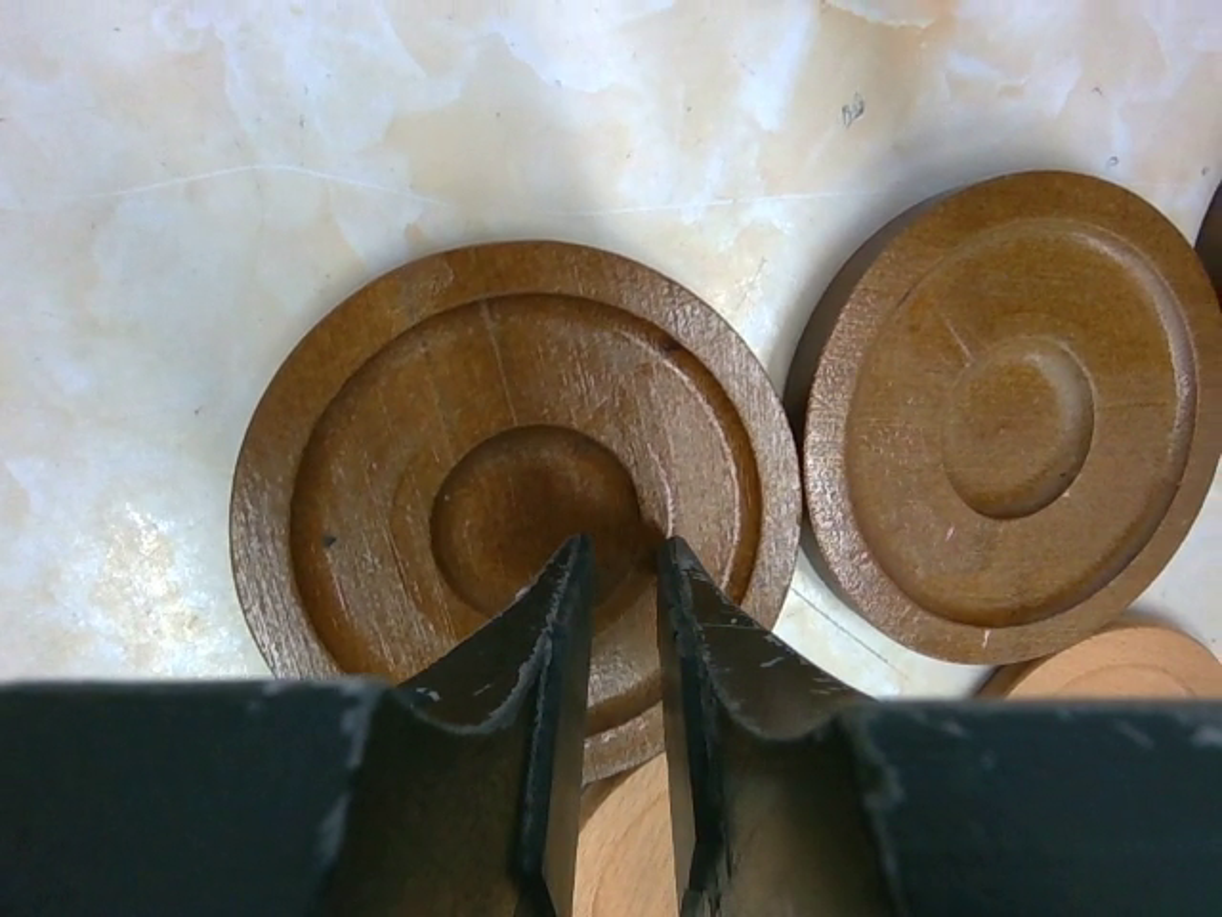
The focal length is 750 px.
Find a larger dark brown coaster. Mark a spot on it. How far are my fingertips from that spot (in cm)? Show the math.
Where the fingertips would meet: at (625, 556), depth ≈ 14.9 cm
Larger dark brown coaster: at (506, 400), depth ≈ 14.1 cm
Ahead = object depth − fingertip depth = 14.1 − 14.9 = -0.8 cm
Right of the fingertips ≈ -2.2 cm
Down from the fingertips ≈ -3.0 cm
Distance = √(ahead² + right² + down²) = √((-0.8)² + (-2.2)² + (-3.0)²) = 3.8 cm
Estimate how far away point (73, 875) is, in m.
0.029
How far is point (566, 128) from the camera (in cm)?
13.8
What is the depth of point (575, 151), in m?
0.140
